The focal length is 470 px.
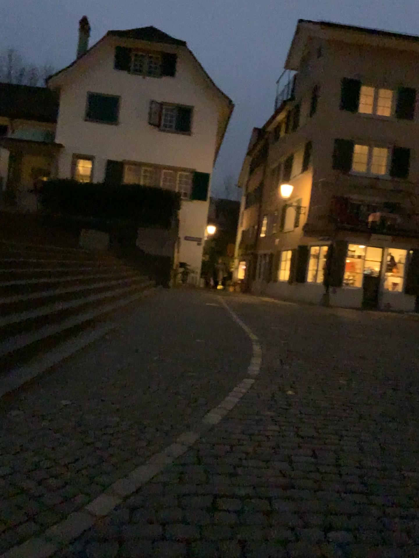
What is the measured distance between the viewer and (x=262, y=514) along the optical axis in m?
2.46

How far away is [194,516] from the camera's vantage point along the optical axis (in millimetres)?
2395

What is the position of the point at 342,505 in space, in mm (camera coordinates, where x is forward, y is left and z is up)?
(2619, -753, -1310)

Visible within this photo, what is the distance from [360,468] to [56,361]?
309cm

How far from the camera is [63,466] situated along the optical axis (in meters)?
2.74

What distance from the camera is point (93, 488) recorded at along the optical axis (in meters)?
2.57

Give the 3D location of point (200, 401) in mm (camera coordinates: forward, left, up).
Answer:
(4316, 73, -1189)

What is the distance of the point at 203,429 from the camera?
11.9ft

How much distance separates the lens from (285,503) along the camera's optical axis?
2588 mm

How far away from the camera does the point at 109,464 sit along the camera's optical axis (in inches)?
112

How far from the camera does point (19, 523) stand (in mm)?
2184

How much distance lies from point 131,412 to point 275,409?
1326 mm

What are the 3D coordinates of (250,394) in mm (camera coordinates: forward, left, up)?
(4672, -424, -1221)

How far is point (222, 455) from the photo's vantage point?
3.16 metres
